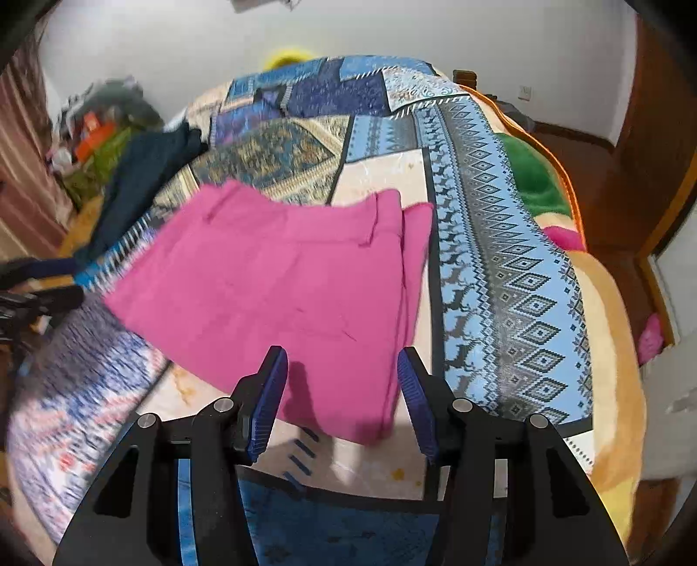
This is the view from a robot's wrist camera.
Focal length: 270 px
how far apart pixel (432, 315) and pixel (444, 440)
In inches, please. 3.4 inches
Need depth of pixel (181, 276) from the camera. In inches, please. 7.5 inches
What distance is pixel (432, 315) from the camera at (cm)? 14.2 centimetres
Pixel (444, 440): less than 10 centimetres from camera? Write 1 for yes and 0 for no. 1
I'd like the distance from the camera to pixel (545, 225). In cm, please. 16.6 centimetres
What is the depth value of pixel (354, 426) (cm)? 11.8 centimetres
